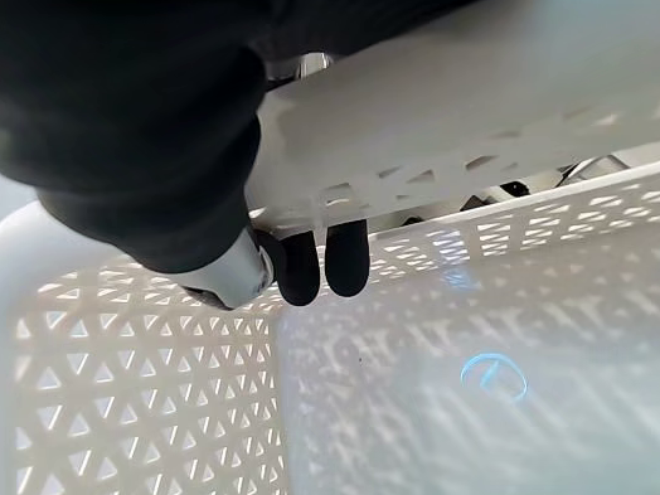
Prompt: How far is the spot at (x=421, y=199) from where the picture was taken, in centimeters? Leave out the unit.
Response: 9.5

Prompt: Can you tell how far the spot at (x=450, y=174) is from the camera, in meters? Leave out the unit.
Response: 0.083

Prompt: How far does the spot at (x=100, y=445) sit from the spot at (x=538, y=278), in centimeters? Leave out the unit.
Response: 21.3

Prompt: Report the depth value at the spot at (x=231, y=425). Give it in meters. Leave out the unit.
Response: 0.198

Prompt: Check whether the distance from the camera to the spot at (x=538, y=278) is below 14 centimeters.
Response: nope

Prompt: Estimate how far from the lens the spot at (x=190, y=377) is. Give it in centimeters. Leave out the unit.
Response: 17.5

